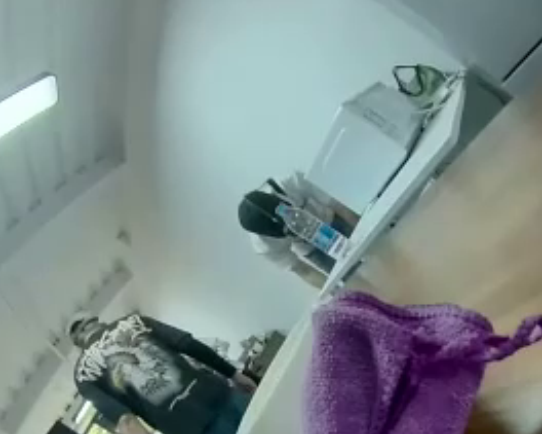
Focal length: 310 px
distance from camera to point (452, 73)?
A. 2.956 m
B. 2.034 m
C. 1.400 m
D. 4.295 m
C. 1.400 m
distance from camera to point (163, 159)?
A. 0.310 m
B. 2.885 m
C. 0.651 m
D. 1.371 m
B. 2.885 m
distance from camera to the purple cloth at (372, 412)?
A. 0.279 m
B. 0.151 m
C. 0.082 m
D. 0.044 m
C. 0.082 m
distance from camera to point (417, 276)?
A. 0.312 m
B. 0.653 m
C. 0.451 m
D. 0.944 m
A. 0.312 m
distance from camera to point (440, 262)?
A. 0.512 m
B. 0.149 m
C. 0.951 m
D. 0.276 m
D. 0.276 m
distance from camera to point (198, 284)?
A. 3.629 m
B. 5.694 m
A. 3.629 m
